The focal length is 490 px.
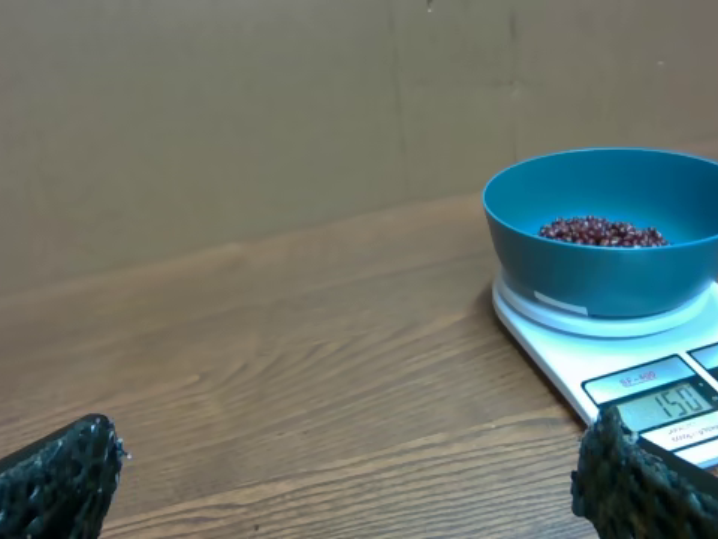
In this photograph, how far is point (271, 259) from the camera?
55.2 centimetres

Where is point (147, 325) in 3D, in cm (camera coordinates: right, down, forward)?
(-20.5, 5.4, 46.9)

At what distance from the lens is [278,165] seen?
0.578 m

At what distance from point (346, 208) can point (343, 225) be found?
0.095 feet

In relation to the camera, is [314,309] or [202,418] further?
[314,309]

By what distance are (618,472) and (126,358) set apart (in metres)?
0.428

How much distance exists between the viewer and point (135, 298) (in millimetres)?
523

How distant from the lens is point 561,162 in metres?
0.400

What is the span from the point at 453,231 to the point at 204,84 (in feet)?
1.034

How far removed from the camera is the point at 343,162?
0.590 meters

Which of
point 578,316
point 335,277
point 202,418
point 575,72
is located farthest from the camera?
point 575,72

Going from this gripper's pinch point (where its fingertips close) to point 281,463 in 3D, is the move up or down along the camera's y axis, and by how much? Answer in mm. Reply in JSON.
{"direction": "down", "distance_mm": 87}

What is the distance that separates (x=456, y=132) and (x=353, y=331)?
0.319 m

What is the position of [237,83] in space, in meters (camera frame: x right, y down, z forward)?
(-0.133, -0.204, 0.530)

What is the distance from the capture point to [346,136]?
57.8cm

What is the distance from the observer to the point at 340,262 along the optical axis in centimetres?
51.8

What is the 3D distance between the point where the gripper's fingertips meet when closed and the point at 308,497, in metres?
0.210

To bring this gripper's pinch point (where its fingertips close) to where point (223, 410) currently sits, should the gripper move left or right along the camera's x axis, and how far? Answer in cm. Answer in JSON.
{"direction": "left", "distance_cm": 9.7}

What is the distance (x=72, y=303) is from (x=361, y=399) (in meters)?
0.380

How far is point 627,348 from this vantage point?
1.009 feet

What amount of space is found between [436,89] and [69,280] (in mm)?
500

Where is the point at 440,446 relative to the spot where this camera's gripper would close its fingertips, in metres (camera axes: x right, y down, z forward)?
(0.051, 0.074, 0.200)

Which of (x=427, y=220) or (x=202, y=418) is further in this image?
(x=427, y=220)

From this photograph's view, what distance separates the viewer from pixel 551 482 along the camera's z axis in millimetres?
262

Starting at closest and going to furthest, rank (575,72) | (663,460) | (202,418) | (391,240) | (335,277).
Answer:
(663,460) → (202,418) → (335,277) → (391,240) → (575,72)

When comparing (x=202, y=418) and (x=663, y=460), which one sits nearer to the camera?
(x=663, y=460)

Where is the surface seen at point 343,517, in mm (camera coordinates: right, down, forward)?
(-9, 136, 265)
